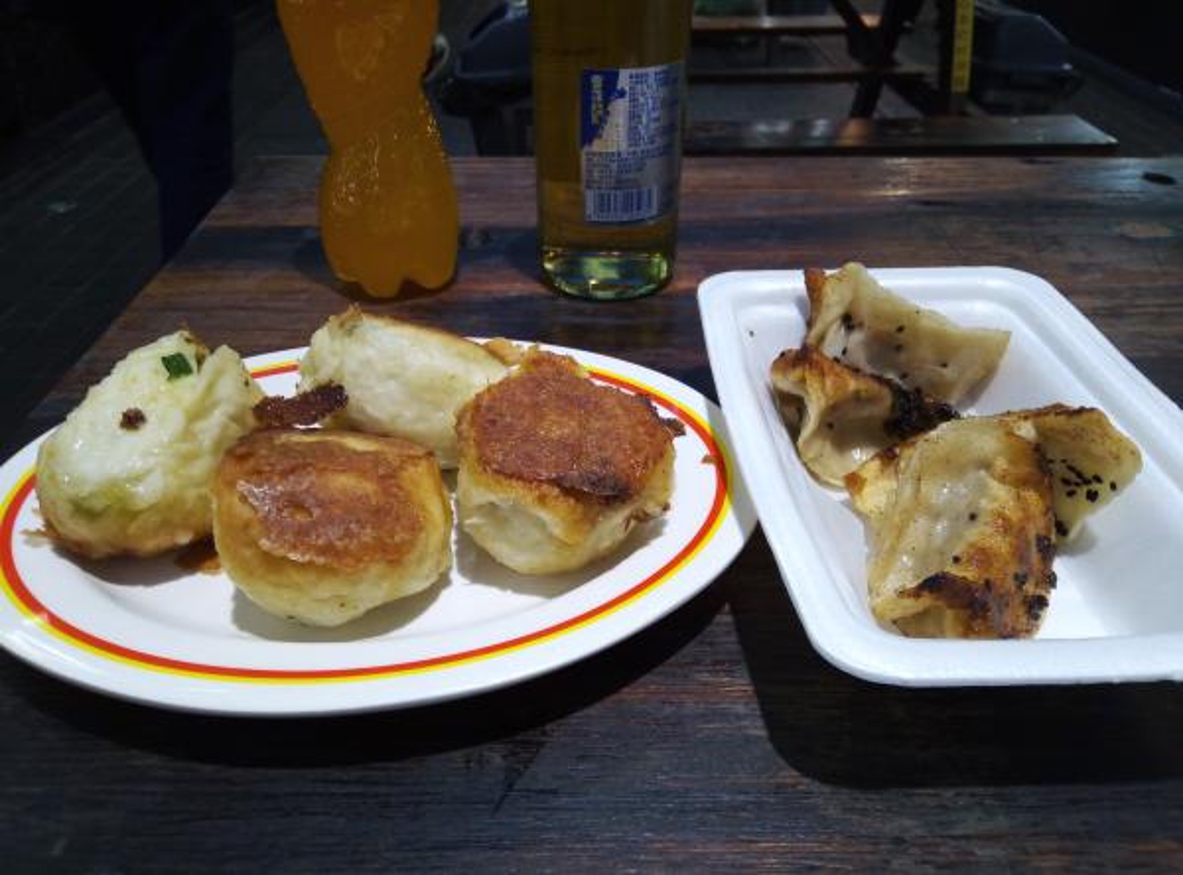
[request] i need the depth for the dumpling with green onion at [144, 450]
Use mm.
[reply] I'd say 372 mm.
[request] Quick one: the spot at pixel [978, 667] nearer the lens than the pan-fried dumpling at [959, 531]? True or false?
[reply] true
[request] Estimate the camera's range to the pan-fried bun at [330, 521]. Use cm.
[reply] Its depth is about 34.9 cm.
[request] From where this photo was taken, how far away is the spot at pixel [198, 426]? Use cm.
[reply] The spot at pixel [198, 426] sits about 38.4 cm away.
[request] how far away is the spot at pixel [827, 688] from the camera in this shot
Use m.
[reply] It's about 0.348 m away.
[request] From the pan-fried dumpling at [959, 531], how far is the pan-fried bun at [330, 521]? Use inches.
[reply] The distance is about 6.7 in.
